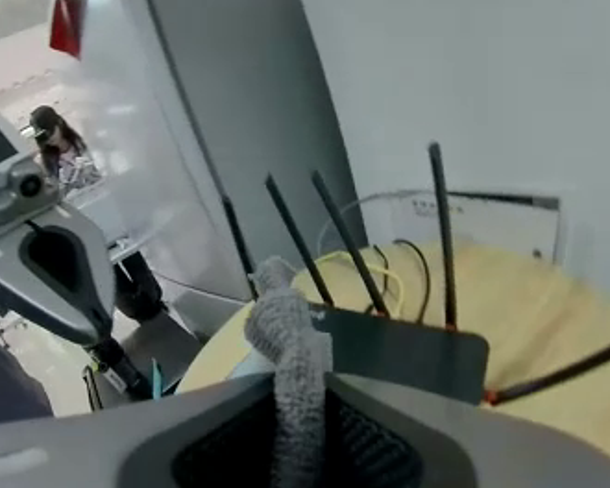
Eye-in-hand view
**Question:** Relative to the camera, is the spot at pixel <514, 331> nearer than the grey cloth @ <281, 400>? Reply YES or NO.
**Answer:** NO

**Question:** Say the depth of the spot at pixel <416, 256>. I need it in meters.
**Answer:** 0.475 m

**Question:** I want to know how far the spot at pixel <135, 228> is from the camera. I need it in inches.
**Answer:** 31.6 in

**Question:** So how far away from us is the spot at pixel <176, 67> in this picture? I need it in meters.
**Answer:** 0.400 m

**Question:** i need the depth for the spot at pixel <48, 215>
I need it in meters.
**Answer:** 0.172 m

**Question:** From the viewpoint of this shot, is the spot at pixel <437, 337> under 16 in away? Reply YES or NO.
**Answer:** YES

